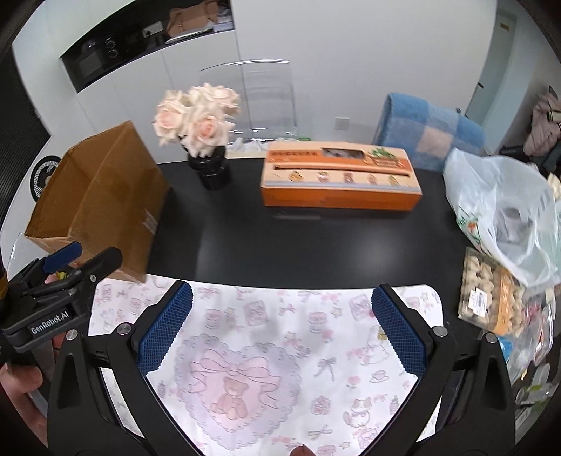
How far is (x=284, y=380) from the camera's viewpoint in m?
0.289

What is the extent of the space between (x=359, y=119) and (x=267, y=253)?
1.115 m

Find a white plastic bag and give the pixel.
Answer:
(501,210)

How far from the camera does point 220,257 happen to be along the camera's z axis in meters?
0.405

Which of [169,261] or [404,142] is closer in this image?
[169,261]

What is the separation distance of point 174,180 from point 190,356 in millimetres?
426

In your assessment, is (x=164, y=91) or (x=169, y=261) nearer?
(x=169, y=261)

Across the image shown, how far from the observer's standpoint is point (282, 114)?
1150mm

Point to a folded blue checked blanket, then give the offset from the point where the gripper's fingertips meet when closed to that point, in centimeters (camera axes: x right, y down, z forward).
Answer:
[428, 133], offset (48.3, -33.1, 42.0)

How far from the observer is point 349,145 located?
449 millimetres

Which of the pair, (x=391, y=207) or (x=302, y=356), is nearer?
(x=302, y=356)

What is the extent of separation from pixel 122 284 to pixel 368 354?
1.712ft

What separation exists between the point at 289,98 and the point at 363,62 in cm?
45.7

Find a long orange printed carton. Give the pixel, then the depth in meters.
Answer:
(340, 179), 0.402 meters

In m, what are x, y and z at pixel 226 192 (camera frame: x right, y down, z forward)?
(-0.126, -0.070, 0.485)

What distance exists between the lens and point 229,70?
90.4 centimetres

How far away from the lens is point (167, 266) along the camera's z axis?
0.399m

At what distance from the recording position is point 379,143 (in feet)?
2.126

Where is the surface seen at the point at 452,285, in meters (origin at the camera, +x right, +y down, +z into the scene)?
(0.362, 0.133, 0.339)

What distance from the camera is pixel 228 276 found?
38.6 centimetres
